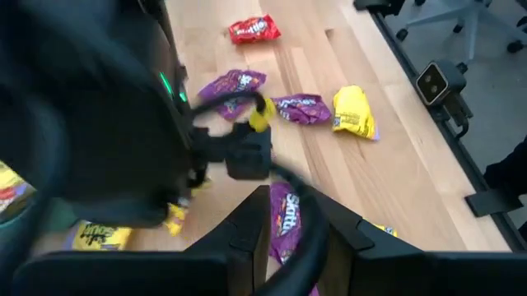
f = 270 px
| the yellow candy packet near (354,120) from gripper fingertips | 10.0 in |
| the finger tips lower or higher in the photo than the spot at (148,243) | higher |
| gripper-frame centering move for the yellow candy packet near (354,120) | right by 4.0 in, down by 0.9 in |
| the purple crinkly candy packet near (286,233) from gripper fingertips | 7.3 in |
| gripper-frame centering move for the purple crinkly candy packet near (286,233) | right by 0.4 in, down by 4.9 in |
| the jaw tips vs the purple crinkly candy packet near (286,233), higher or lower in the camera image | higher |
